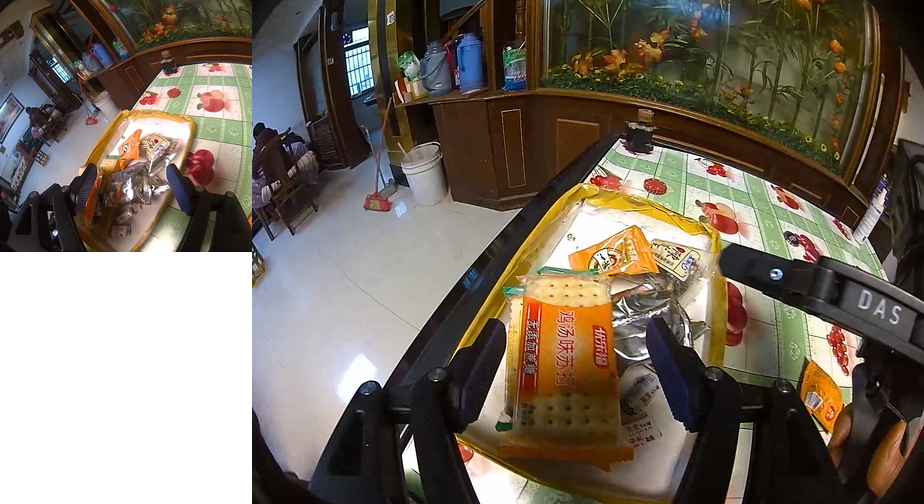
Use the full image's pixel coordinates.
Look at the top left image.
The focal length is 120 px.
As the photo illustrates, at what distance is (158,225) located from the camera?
13.4 centimetres

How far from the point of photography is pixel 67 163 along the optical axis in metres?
1.89

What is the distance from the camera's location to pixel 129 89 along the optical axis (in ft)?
4.74

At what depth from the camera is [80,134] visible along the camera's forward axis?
2268 millimetres

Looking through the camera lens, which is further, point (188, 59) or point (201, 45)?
point (188, 59)

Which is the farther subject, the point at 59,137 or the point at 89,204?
the point at 59,137

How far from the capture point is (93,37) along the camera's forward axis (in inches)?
55.63

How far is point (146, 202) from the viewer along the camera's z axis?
15.0 cm

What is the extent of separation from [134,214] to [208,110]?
10.50 inches

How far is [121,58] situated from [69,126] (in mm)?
2381

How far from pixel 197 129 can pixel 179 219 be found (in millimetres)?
176

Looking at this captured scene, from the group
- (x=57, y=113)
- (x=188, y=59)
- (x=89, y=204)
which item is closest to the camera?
(x=89, y=204)

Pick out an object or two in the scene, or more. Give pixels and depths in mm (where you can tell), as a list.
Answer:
- crumpled silver foil bag [127,189]: 159 mm
- white-labelled packet [156,145]: 189 mm
- green-checked fruit-print tablecloth [234,124]
- dark bottle [167,63]: 400 mm

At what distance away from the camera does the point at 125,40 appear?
1.06 metres

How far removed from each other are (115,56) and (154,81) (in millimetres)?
1124

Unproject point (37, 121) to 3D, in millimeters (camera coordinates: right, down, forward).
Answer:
(-2183, -156, 2368)

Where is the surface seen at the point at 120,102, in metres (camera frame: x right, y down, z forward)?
(-0.083, -0.356, 1.752)

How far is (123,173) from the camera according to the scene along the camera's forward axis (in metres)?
0.19
